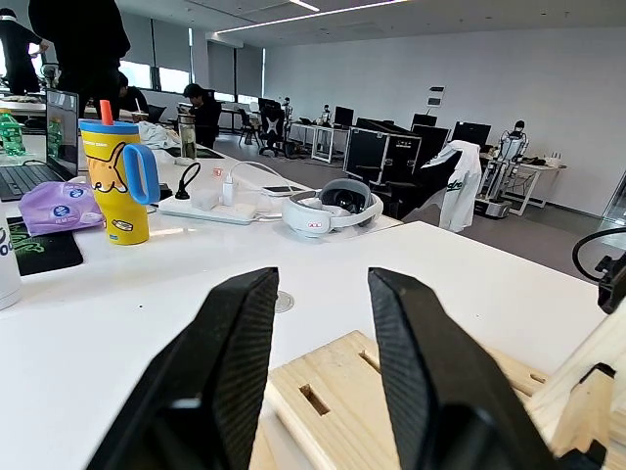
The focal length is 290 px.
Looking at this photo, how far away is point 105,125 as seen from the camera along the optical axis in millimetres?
469

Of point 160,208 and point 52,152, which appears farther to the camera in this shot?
point 52,152

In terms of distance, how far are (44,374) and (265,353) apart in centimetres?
33.9

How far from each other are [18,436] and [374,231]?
0.70m

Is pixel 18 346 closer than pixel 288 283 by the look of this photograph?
Yes

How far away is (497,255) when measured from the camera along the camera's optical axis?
725 mm

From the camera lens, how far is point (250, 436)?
0.232 ft

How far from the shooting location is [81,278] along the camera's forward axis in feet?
1.45

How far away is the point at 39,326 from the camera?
343mm

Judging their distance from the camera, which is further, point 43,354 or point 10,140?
point 10,140

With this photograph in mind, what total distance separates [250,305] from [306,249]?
559 millimetres

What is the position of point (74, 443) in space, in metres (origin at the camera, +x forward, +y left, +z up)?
(0.235, 0.196, -0.149)

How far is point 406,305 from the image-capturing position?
0.07 m

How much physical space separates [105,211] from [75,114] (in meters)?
0.44

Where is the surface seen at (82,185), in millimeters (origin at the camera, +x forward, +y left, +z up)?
(565, 451, 135)

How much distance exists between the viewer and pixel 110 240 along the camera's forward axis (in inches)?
21.90

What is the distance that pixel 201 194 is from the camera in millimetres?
703

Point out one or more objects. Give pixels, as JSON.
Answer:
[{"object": "board", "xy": [342, 393]}]
